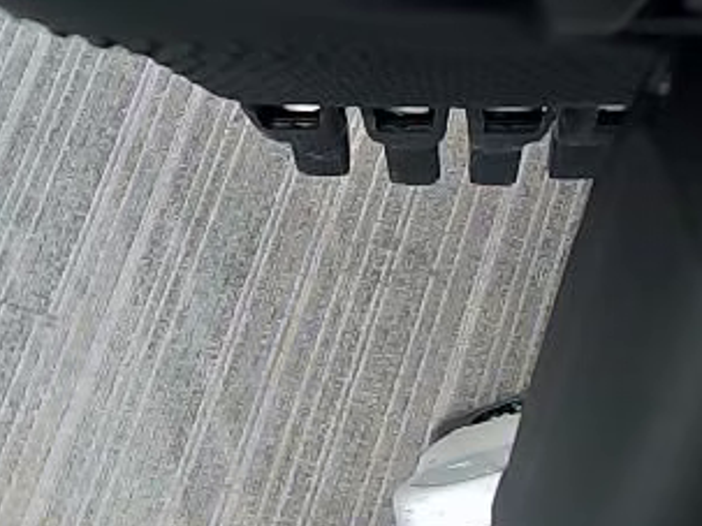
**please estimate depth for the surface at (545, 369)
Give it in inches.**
The surface at (545, 369) sits about 2.6in away.

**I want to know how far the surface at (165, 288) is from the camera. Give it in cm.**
It's about 66.8cm away.

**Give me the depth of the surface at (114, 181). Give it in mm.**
696mm from the camera.

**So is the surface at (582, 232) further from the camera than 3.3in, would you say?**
No

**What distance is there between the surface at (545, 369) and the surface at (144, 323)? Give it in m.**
It comes to 0.634m.

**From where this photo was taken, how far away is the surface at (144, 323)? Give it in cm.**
Somewhere near 66.4cm.

